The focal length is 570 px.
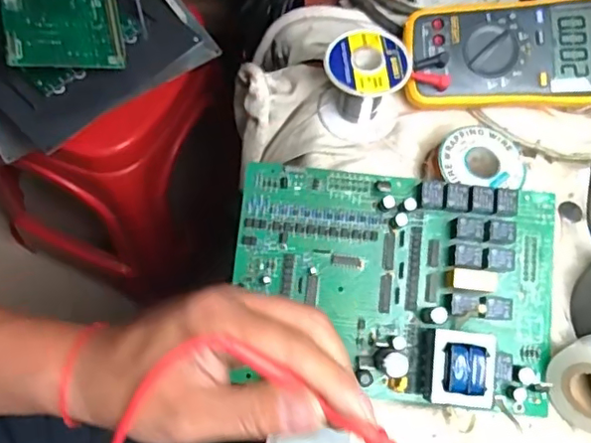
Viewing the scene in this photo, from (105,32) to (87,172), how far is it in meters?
0.18

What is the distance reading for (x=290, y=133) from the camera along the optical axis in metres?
0.50

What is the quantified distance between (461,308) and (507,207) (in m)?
0.08

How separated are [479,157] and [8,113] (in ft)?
1.65

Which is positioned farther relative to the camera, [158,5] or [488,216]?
[158,5]

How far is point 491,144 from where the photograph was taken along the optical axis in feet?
1.48

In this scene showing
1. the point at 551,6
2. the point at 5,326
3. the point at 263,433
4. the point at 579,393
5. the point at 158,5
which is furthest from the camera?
the point at 158,5

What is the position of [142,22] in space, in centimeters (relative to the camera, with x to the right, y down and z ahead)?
(-17.9, -23.3, 65.8)

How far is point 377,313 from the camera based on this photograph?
0.41 meters

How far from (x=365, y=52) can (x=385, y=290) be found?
0.593 ft

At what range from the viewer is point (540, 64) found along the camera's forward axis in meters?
0.47

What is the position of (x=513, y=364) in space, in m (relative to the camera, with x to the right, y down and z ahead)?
(0.148, 0.097, 0.394)

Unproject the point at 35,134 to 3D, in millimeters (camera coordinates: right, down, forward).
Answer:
(-289, -96, 618)

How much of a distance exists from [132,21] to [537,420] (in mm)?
573

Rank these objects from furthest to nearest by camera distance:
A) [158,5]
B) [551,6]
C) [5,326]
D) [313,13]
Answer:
[158,5] → [313,13] → [551,6] → [5,326]

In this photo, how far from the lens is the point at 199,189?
0.84 metres

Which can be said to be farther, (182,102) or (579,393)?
(182,102)

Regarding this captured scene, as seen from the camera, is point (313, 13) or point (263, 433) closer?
point (263, 433)

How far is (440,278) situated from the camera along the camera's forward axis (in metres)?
0.41

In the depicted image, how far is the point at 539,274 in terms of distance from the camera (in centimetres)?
41.7

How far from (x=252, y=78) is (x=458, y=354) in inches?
10.61

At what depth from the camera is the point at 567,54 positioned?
1.561 feet

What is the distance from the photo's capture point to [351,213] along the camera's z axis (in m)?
0.42
